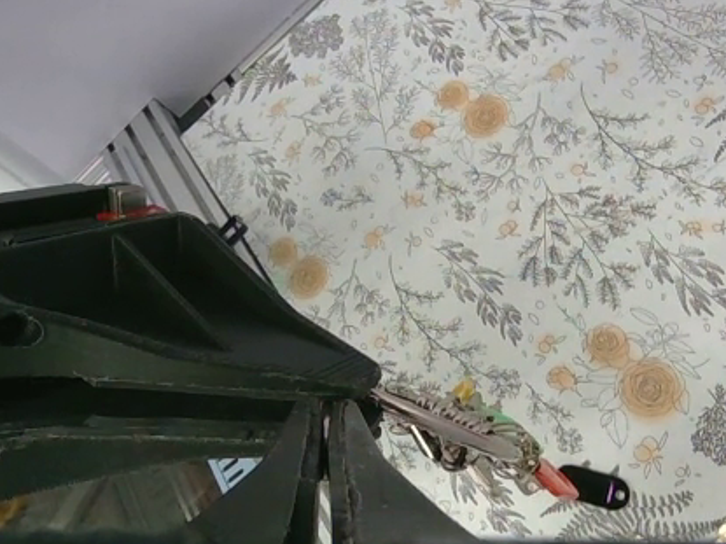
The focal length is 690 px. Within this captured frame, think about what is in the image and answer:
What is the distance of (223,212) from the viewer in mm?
678

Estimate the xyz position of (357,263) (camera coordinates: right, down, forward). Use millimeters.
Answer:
(-5, -7, 591)

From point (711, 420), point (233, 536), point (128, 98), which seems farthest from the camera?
point (128, 98)

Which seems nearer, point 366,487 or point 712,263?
point 366,487

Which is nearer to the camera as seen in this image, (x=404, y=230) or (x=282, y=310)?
(x=282, y=310)

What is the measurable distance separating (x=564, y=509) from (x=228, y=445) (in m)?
0.358

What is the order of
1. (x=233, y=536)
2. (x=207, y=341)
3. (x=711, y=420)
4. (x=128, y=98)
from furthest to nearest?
1. (x=128, y=98)
2. (x=711, y=420)
3. (x=207, y=341)
4. (x=233, y=536)

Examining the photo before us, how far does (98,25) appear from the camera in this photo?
696 mm

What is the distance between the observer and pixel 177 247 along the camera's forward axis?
19.1cm

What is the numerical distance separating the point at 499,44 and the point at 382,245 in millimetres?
202

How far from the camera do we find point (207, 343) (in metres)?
0.160

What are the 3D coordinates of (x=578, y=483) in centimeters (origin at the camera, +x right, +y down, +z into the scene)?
(14.3, 14.1, 45.0)

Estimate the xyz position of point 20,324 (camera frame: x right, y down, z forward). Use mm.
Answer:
(-75, 11, 145)

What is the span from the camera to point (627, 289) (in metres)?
0.489

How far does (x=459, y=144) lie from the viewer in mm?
592

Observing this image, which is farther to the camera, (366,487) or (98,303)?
(98,303)

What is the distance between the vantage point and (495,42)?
24.18 inches

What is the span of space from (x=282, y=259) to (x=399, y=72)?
0.203 metres

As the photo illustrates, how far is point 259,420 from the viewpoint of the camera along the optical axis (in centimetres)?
16.0

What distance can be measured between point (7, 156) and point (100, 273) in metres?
0.664

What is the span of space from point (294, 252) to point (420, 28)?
240mm

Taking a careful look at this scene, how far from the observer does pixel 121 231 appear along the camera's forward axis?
0.582 ft

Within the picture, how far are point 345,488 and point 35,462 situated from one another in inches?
3.78
